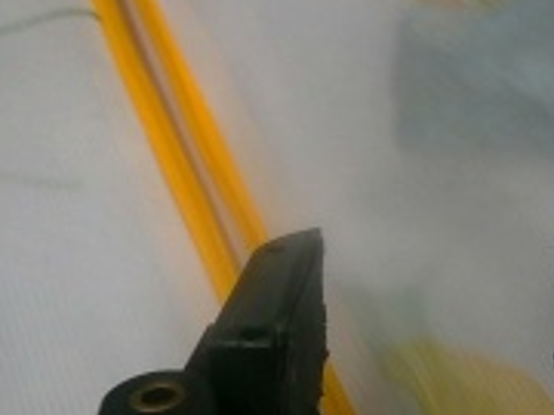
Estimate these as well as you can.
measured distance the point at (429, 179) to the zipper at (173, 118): 6.3 centimeters
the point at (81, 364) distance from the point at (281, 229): 5.0 centimeters
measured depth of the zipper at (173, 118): 16.9 centimeters
